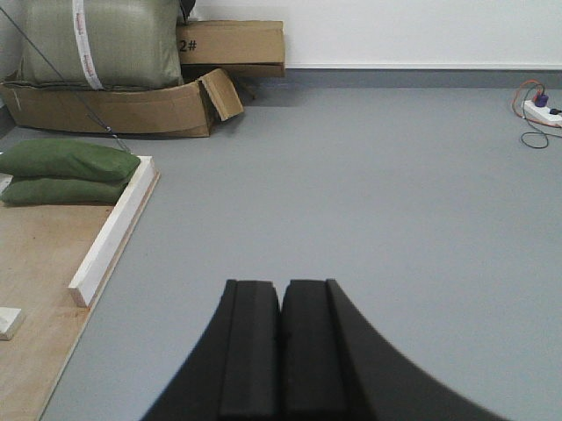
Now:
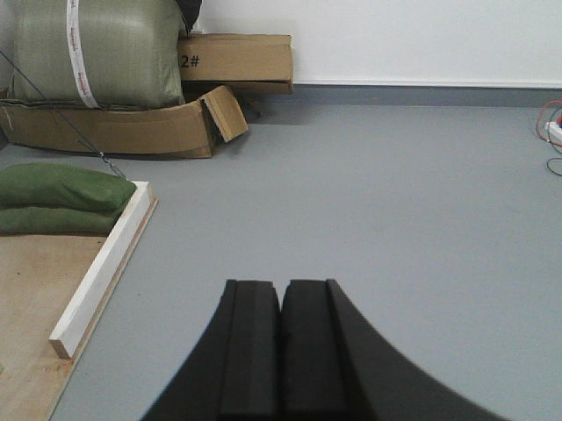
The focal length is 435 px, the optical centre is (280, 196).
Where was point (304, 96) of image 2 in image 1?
[296, 79]
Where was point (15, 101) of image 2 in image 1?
[24, 83]
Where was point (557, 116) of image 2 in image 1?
[531, 95]
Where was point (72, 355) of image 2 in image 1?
[88, 304]
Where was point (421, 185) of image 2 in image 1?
[404, 158]
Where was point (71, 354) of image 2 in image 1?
[88, 303]
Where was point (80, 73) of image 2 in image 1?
[85, 55]
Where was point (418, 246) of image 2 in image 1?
[401, 210]
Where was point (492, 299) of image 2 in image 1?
[466, 253]
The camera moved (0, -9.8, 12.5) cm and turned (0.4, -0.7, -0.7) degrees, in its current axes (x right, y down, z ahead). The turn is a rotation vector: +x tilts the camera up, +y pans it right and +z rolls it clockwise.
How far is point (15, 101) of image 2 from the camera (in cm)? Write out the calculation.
Same point in image 1: (24, 83)
Lens distortion: small
Without the rotation = (24, 83) rotated by (-0.4, 0.7, 0.7) degrees = (33, 84)
Shift in x = 33 - 15 = 18 px
Pixels from centre = 33 - 280 = -247 px
Depth = (focal length · move right - pixels from centre · move ahead) / shift = (435 · 0 - (-247) · 12.5) / 18 = (0 - (-3087.5)) / 18 = 3087.5 / 18 = 171.5 cm
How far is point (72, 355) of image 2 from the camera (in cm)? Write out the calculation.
Same point in image 1: (88, 304)
Lens distortion: small
Without the rotation = (88, 304) rotated by (-0.4, 0.7, 0.7) degrees = (93, 304)
Shift in y = 304 - 355 = -51 px
Pixels from centre = 304 - 196 = 108 px
Depth = (focal length · move down - pixels from centre · move ahead) / shift = (435 · (-9.8) - 108 · 12.5) / (-51) = (-4263 - 1350) / (-51) = -5613 / (-51) = 110.1 cm
